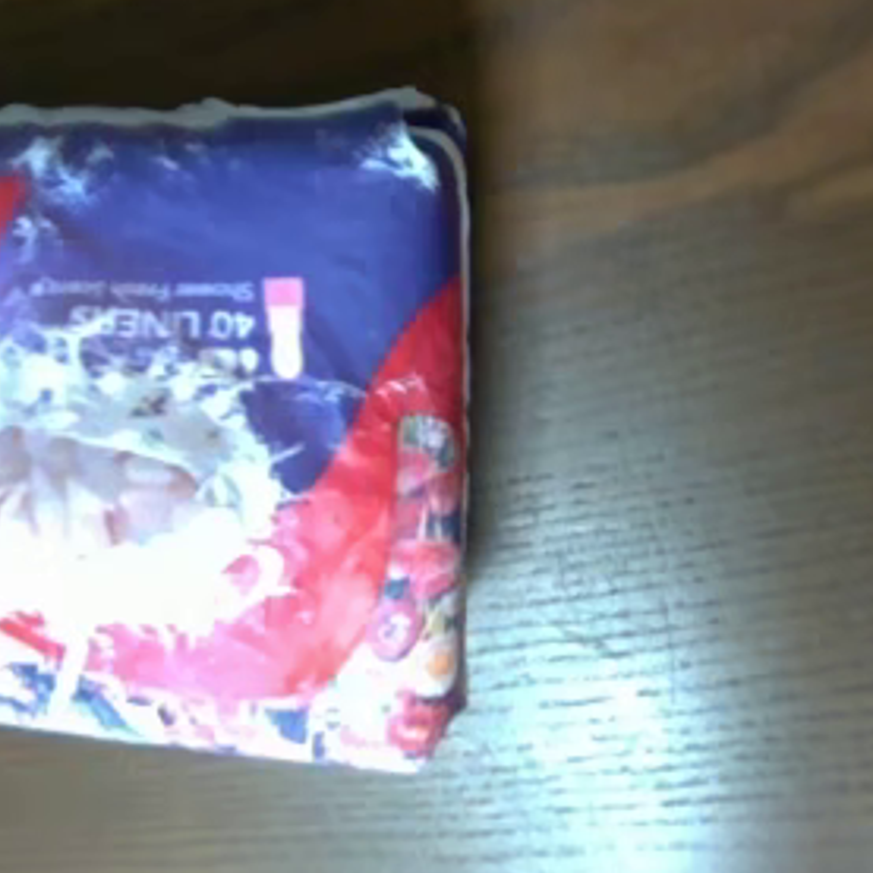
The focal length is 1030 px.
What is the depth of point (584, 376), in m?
0.218
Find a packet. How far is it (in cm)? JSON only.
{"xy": [133, 300], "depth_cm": 17.3}
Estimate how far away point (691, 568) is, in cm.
22.5
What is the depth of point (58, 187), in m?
0.173
